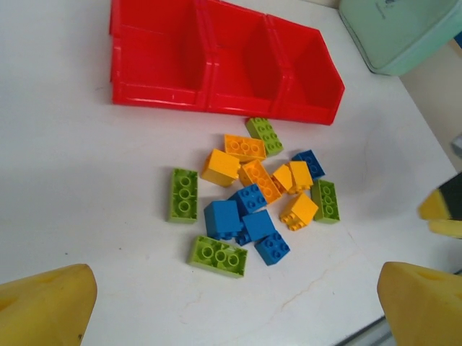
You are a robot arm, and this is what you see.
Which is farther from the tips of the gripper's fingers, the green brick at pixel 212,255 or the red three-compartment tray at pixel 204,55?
The red three-compartment tray.

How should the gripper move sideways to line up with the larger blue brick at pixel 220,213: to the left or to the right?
Left.

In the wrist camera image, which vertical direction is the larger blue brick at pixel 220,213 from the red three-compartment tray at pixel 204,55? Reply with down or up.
Down.

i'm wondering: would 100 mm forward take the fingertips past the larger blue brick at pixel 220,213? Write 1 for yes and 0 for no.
0

